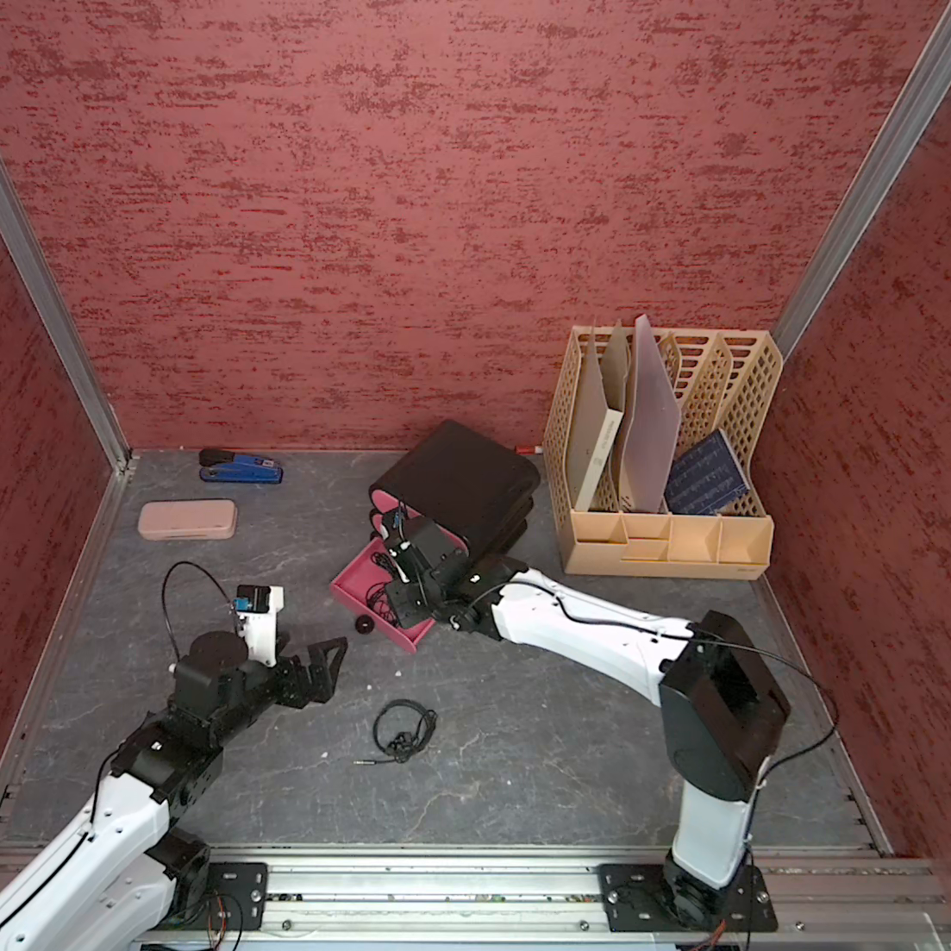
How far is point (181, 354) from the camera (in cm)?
109.8
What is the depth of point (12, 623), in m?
0.94
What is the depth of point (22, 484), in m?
0.95
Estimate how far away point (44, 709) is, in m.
0.93
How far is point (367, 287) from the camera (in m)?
0.99
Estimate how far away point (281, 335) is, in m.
1.06
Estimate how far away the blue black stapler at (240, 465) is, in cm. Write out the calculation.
Endpoints: (200, 465), (281, 465)
True span ≈ 15.2 cm
Apparent span = 281 − 200 = 81 px
Focal length ≈ 620 px
Depth = focal length × true span / apparent span = 620 × 15.2 / 81 = 116.3 cm
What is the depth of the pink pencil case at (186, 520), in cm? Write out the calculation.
Endpoints: (138, 520), (235, 520)
True span ≈ 17.3 cm
Apparent span = 235 − 138 = 97 px
Depth = focal length × true span / apparent span = 620 × 17.3 / 97 = 110.6 cm
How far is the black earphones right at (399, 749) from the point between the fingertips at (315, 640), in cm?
20.5
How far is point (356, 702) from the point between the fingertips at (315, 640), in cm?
16.0
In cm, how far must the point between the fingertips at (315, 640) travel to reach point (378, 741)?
18.9
